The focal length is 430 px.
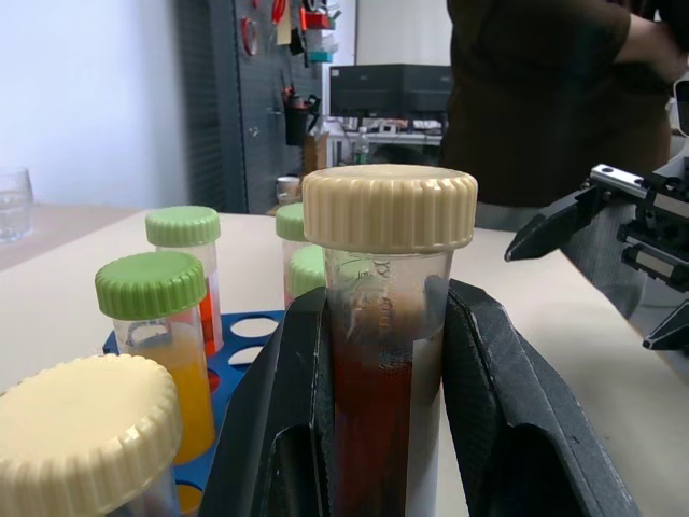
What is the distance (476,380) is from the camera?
65 millimetres

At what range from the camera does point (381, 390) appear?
79 millimetres

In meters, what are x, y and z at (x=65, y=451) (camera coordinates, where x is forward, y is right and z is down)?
(0.075, -0.051, 0.035)

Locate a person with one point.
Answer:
(539,96)

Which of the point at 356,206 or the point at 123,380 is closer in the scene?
the point at 356,206

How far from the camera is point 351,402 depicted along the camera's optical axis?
0.270 ft

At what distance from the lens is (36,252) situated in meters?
0.515

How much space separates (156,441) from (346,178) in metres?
0.065

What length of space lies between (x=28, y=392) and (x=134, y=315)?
6.0cm

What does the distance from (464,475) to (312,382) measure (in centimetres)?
3.3

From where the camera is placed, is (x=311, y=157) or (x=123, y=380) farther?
(x=311, y=157)

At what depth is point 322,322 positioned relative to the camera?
0.078 meters

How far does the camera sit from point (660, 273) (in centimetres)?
22.9

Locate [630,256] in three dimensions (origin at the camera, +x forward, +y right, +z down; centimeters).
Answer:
(24.5, 16.4, 0.0)

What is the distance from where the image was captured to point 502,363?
0.064 meters

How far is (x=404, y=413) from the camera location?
81 millimetres

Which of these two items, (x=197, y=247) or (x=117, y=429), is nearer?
(x=117, y=429)

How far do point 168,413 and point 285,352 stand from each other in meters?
0.040
